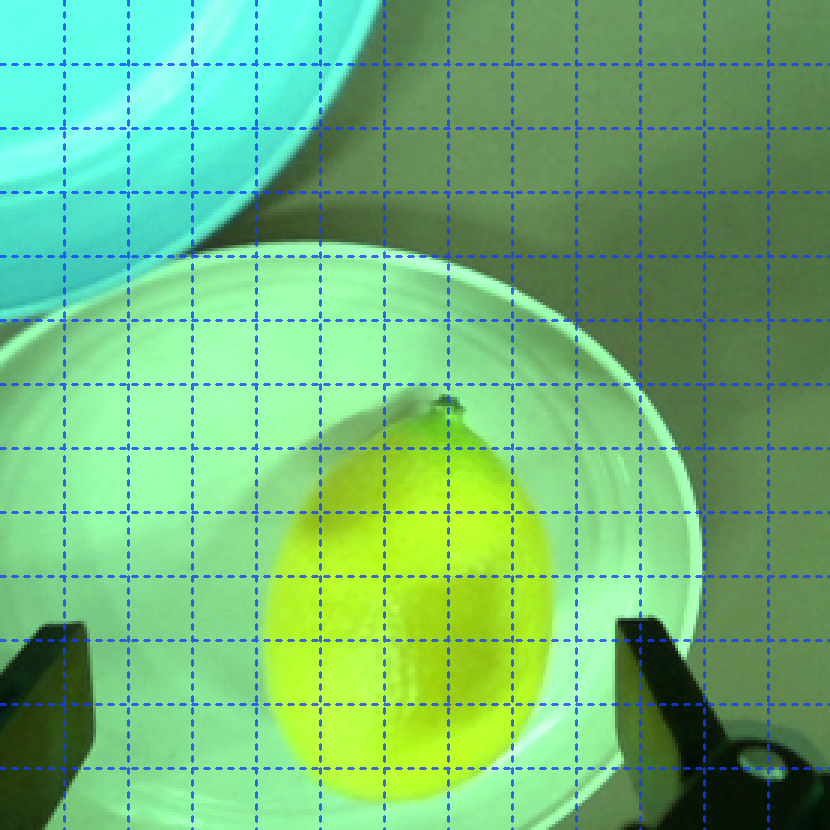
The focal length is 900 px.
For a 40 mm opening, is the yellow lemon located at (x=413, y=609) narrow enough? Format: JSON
{"value": false}
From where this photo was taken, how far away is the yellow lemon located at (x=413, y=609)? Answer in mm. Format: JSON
{"value_mm": 187}
